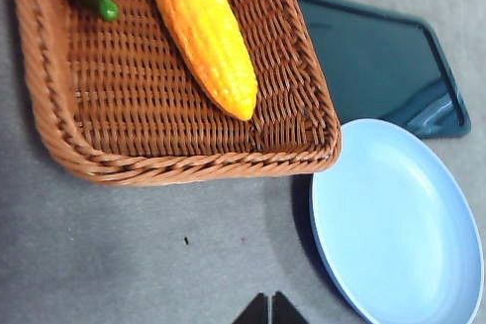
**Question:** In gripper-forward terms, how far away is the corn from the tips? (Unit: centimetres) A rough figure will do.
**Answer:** 22 cm

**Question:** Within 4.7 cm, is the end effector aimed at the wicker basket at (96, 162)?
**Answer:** no

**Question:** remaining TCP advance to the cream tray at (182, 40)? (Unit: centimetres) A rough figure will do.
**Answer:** can't see any cream tray

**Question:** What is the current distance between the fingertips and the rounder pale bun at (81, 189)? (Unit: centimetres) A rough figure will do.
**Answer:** no rounder pale bun visible

